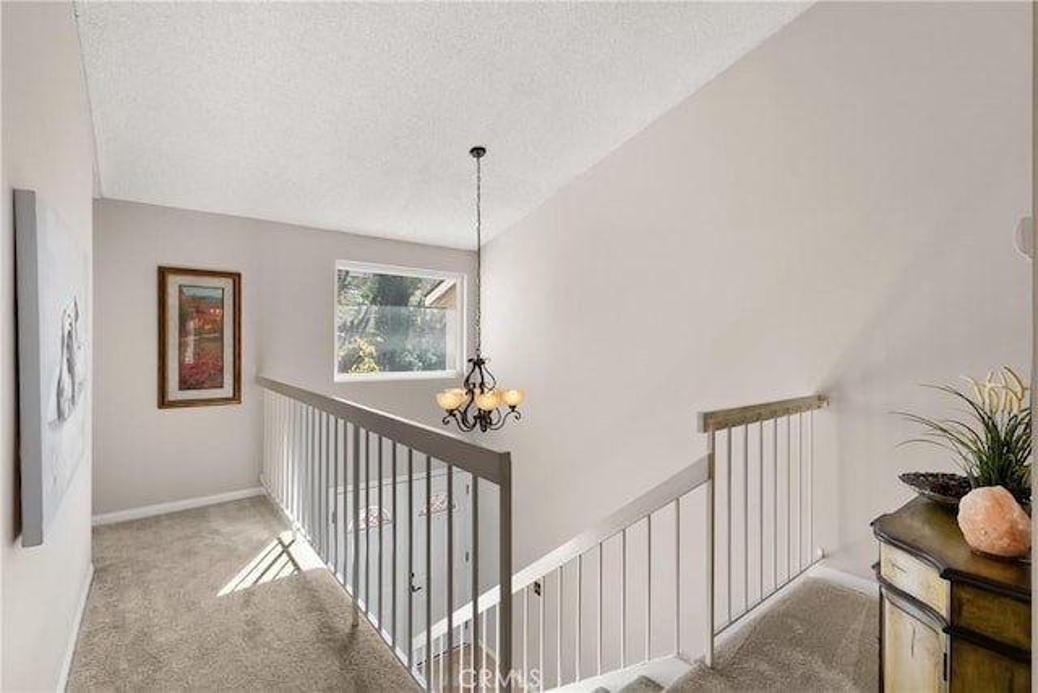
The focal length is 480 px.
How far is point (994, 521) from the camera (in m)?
1.127
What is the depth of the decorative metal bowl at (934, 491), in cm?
159.4
